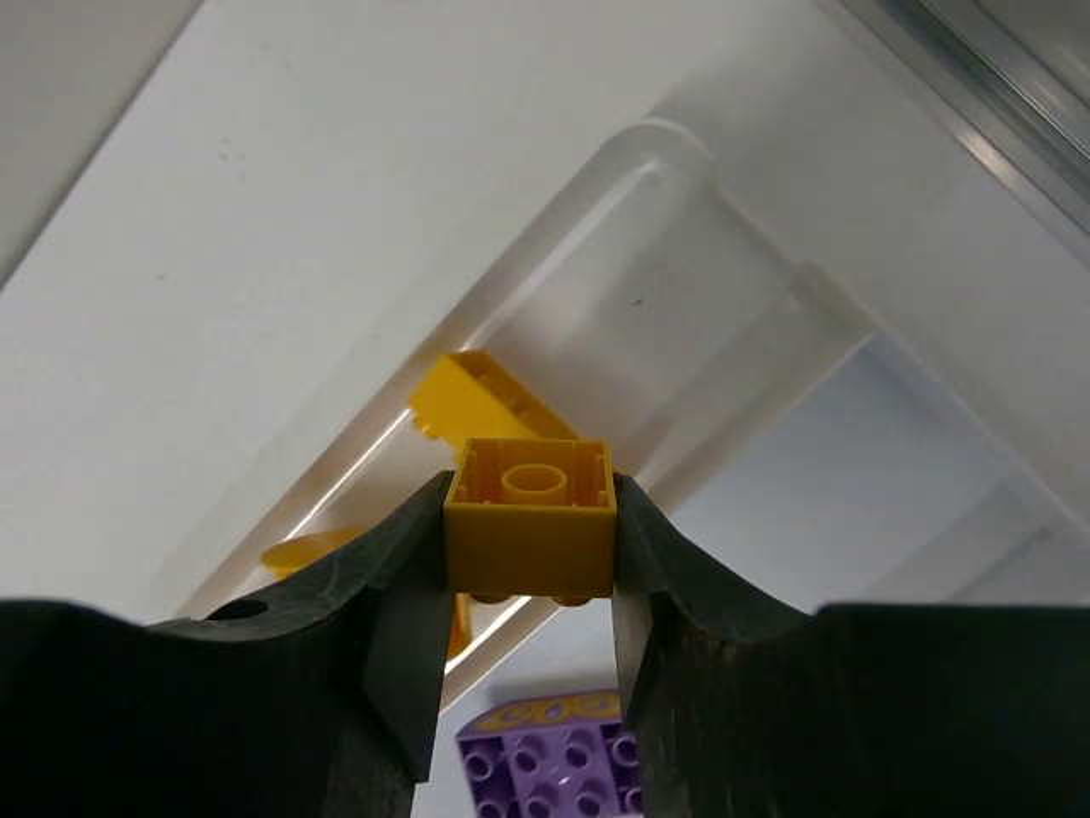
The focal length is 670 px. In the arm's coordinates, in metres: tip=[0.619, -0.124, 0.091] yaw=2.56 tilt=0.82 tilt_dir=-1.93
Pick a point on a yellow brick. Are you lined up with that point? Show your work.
Yellow brick: pixel (530, 508)
Spot straight below the gripper: (534, 489)
Offset right in the image ≈ 0.007 m
Offset up in the image ≈ 0.002 m
Image right, in the arm's axes = (cos(yaw), sin(yaw)) = (cos(2.56), sin(2.56)) = (-0.836, 0.549)
Image up, in the arm's axes = (-sin(yaw), cos(yaw)) = (-0.549, -0.836)
Move = offset right × image right + offset up × image up = 0.007 × (-0.836, 0.549) + 0.002 × (-0.549, -0.836) = (-0.007, 0.002) m
Target = tip + move = (0.619, -0.124) + (-0.007, 0.002) = (0.612, -0.122) m
Length of the move = √((-0.007)² + 0.002²) = 0.007 m
Lined up (within 0.02 m)? 0.007 < 0.02, so yes
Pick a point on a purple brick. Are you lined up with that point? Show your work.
Purple brick: pixel (545, 767)
Spot straight below the gripper: (534, 489)
Offset right in the image ≈ -0.010 m
Offset up in the image ≈ -0.096 m
Image right, in the arm's axes = (cos(yaw), sin(yaw)) = (cos(2.56), sin(2.56)) = (-0.836, 0.549)
Image up, in the arm's axes = (-sin(yaw), cos(yaw)) = (-0.549, -0.836)
Move = offset right × image right + offset up × image up = -0.010 × (-0.836, 0.549) + (-0.096) × (-0.549, -0.836) = (0.061, 0.075) m
Target = tip + move = (0.619, -0.124) + (0.061, 0.075) = (0.680, -0.049) m
Length of the move = √(0.061² + 0.075²) = 0.097 m
Lined up (within 0.02 m)? 0.097 ≥ 0.02, so no
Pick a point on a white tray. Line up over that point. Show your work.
White tray: pixel (682, 222)
Spot straight below the gripper: (534, 489)
Offset right in the image ≈ 0.028 m
Offset up in the image ≈ 0.069 m
Image right, in the arm's axes = (cos(yaw), sin(yaw)) = (cos(2.56), sin(2.56)) = (-0.836, 0.549)
Image up, in the arm's axes = (-sin(yaw), cos(yaw)) = (-0.549, -0.836)
Move = offset right × image right + offset up × image up = 0.028 × (-0.836, 0.549) + 0.069 × (-0.549, -0.836) = (-0.061, -0.042) m
Target = tip + move = (0.619, -0.124) + (-0.061, -0.042) = (0.558, -0.166) m
Length of the move = √((-0.061)² + (-0.042)²) = 0.074 m
Lined up before moving (within 0.02 m)? 0.074 ≥ 0.02, so no
